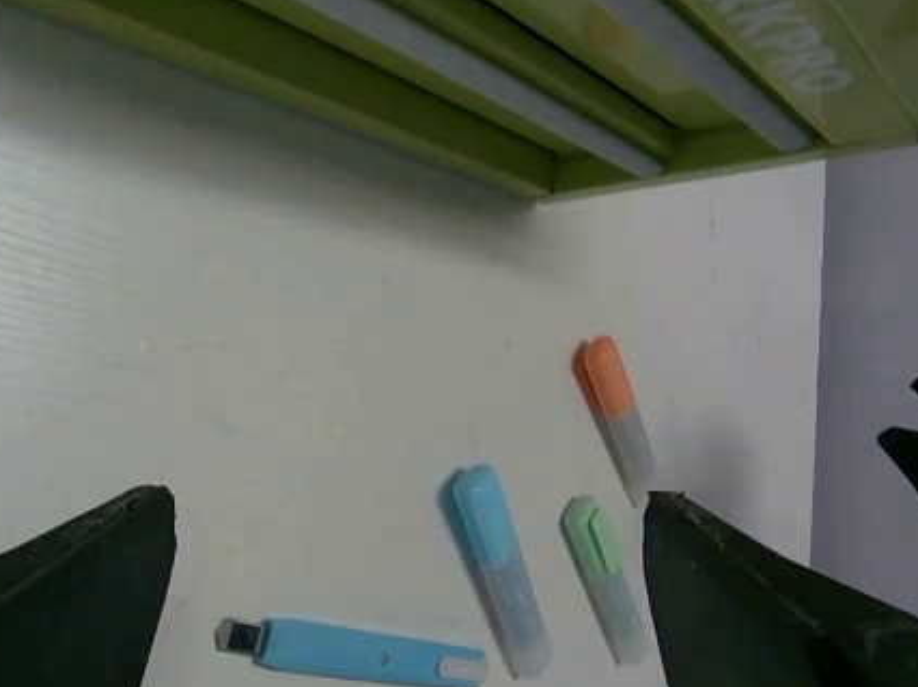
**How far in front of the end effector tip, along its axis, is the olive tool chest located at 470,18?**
Approximately 16.9 cm.

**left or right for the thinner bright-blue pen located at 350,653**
Left.

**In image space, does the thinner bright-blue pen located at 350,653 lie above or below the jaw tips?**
Below.

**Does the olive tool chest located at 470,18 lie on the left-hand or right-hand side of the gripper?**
Right.

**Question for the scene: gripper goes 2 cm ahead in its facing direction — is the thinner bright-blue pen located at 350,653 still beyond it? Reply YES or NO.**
YES.

